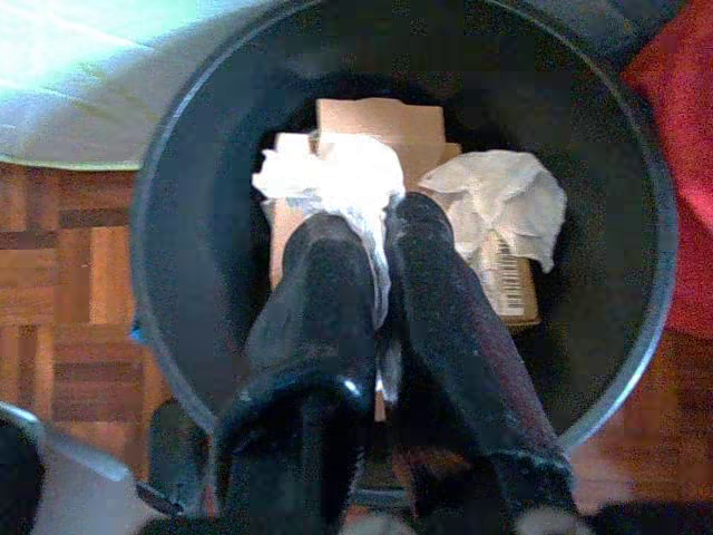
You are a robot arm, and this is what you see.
Please tell me whether point (413, 30) or point (273, 122) is farther from the camera. -> Point (273, 122)
How much more distant than point (187, 338) is point (487, 231)? -> 0.069 meters
how far is point (487, 231) from point (461, 198) in real life -> 0.033 meters
Point (50, 271): how much farther than point (461, 198)? -> 0.262 meters
How far does point (695, 130) lie from the point of view of this shot? -> 0.218 meters
